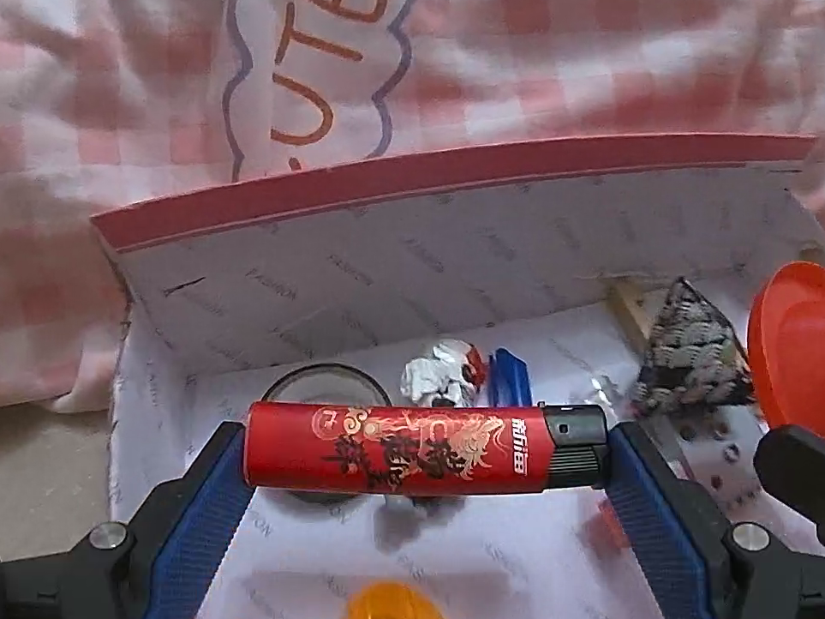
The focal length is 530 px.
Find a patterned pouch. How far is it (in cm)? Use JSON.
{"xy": [691, 363], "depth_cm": 16.1}
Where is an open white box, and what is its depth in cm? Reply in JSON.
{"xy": [383, 260], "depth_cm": 17.5}
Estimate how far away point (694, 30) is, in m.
0.176
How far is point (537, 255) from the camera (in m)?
0.193
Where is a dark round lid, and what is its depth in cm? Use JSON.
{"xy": [323, 389], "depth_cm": 18.0}
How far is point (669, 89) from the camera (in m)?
0.181
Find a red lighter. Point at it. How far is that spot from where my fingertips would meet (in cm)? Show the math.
Where the fingertips would meet: pixel (426, 422), depth ≈ 13.1 cm
Red lighter: pixel (409, 449), depth ≈ 10.5 cm
Forward = object depth - fingertip depth = 10.5 - 13.1 = -2.6 cm
Right of the fingertips ≈ -0.4 cm
Down from the fingertips ≈ -0.1 cm
Distance = √(forward² + right² + down²) = √((-2.6)² + (-0.4)² + (-0.1)²) = 2.6 cm
